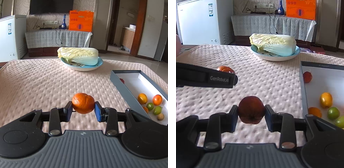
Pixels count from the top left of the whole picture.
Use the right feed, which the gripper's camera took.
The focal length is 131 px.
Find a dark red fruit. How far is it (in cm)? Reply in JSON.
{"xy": [251, 111], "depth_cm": 11.8}
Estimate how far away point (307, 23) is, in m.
1.52
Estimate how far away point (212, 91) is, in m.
0.33
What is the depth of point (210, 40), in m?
1.92
